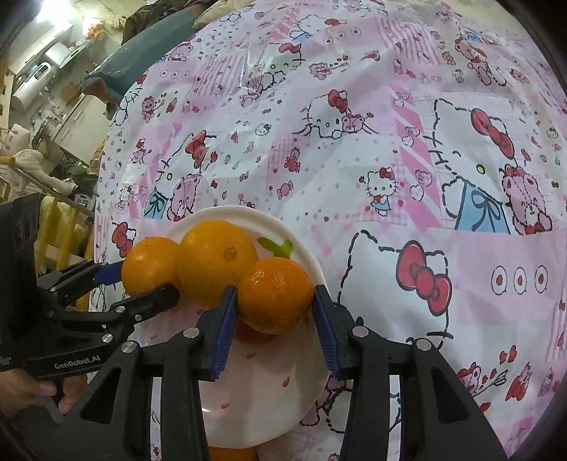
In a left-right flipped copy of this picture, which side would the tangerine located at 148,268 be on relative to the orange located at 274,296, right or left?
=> right
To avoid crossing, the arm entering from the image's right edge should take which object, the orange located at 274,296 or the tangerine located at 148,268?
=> the orange
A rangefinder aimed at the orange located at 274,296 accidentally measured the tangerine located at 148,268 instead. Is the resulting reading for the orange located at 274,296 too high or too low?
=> too high
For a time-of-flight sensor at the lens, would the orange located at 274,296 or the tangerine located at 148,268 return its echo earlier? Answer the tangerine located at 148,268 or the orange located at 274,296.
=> the orange
